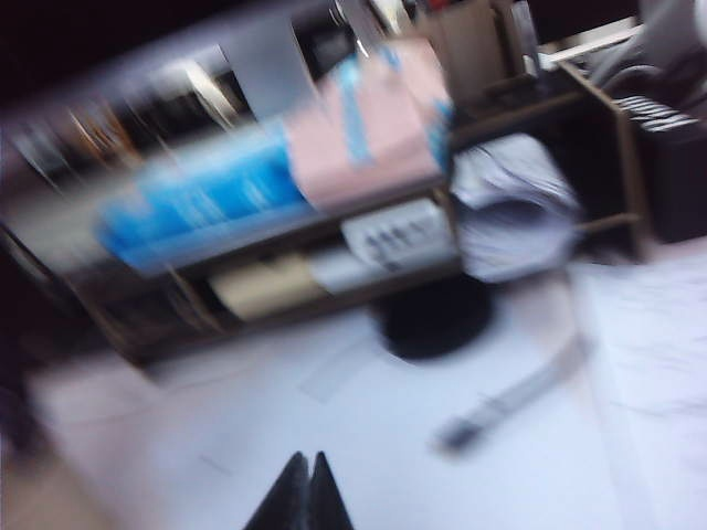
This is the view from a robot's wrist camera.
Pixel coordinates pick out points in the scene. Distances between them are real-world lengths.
Please compute the straight-line distance between the spot at pixel (x=331, y=54) and the spot at pixel (x=330, y=264). Roughly is fine.
Answer:
Approx. 8 in.
Which one's nearer, the spot at pixel (x=331, y=54) or the spot at pixel (x=500, y=204)?
Answer:
The spot at pixel (x=500, y=204).
Distance of the spot at pixel (x=628, y=337) from the lens? Roughly is fine.
Answer:
Approx. 13 in.
From the camera, how far is the spot at pixel (x=207, y=453)? Roughly is fine.
Answer:
Approx. 15 in.
Work out how far the spot at pixel (x=545, y=138) is from the camera's viewpoint. Roughly is fine.
Answer:
Approx. 19 in.
Depth of the spot at pixel (x=10, y=85) from the viewer? Roughly is fine.
Answer:
Approx. 19 in.
what's the real distance the spot at pixel (x=545, y=138) to the spot at pixel (x=500, y=204)
Roughly is fine.
Answer:
Approx. 5 in.
Check whether the distance from the camera to the spot at pixel (x=330, y=264) is below 23 in.
Answer:
Yes.
